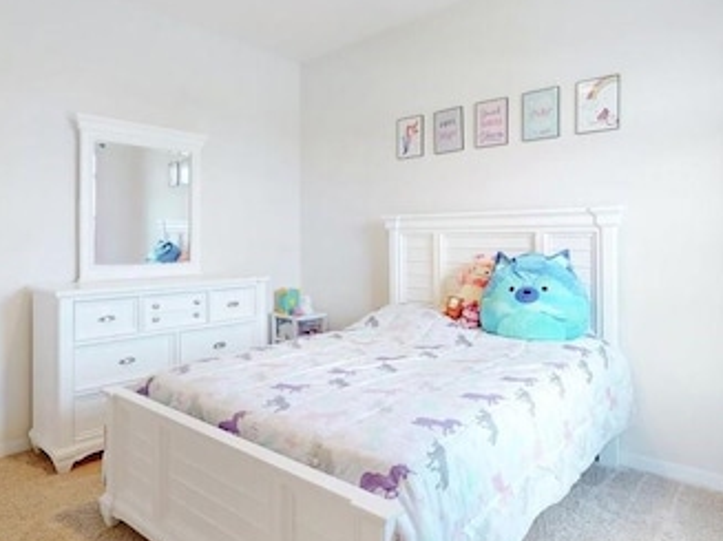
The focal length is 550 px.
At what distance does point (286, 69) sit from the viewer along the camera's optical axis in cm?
438

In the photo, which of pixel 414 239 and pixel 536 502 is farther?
pixel 414 239

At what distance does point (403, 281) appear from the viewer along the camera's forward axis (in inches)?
143

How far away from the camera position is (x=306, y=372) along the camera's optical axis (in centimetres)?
212

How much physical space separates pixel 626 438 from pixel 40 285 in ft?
10.5

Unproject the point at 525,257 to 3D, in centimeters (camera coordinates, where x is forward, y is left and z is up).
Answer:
(291, -83, 6)

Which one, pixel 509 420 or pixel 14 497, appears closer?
pixel 509 420

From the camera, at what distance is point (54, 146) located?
3027 millimetres

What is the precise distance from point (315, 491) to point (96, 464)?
1.90 m

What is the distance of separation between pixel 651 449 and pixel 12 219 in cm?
350

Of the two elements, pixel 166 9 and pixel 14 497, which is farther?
pixel 166 9

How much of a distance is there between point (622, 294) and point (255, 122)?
2.77 metres

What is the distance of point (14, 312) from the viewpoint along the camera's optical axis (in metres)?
2.85

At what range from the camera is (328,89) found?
4.27m

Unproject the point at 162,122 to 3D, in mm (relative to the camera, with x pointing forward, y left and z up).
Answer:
(3564, 1310, 958)

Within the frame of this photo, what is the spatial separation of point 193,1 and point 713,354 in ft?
11.3

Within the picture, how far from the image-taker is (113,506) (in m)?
2.04

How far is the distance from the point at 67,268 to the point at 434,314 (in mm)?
2119

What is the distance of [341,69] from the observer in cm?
418

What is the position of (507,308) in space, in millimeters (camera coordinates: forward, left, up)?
(2747, -704, -192)

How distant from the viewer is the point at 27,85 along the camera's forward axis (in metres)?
2.92

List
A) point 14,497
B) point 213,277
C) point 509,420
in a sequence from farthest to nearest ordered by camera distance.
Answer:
1. point 213,277
2. point 14,497
3. point 509,420

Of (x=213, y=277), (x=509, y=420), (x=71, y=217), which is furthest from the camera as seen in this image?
(x=213, y=277)
